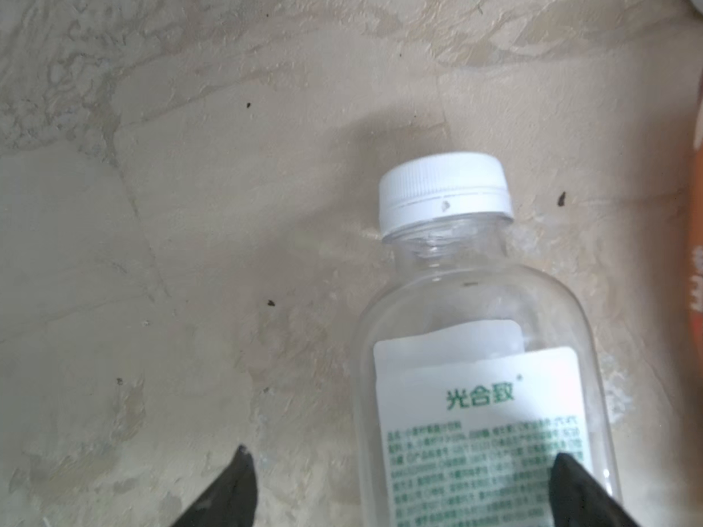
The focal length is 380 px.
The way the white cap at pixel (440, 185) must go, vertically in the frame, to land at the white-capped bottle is down.
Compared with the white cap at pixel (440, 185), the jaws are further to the left in the image.
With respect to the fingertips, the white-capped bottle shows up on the right side of the frame.
